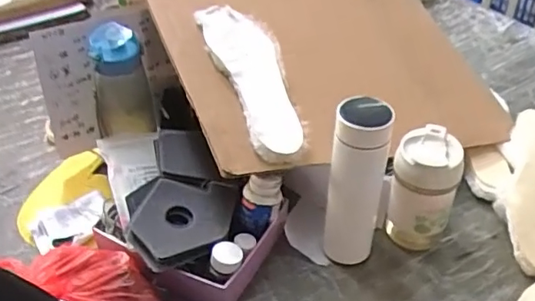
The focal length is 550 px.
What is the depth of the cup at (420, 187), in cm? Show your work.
Opposite edges: (438, 125), (407, 249)
Real size ~ 16.9 cm
Apparent size = sqrt((438 - 407)**2 + (249 - 125)**2) = 128 px
Depth = focal length * real size / apparent size = 550 * 16.9 / 128 = 72.6 cm
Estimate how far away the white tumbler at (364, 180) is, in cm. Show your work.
Opposite edges: (367, 96), (347, 264)
Real size ~ 21.2 cm
Apparent size = sqrt((367 - 347)**2 + (264 - 96)**2) = 169 px
Depth = focal length * real size / apparent size = 550 * 21.2 / 169 = 69.0 cm
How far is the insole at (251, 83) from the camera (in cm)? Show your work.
Opposite edges: (218, 5), (291, 159)
Real size ~ 23.0 cm
Apparent size = sqrt((291 - 218)**2 + (159 - 5)**2) = 170 px
Depth = focal length * real size / apparent size = 550 * 23.0 / 170 = 74.4 cm
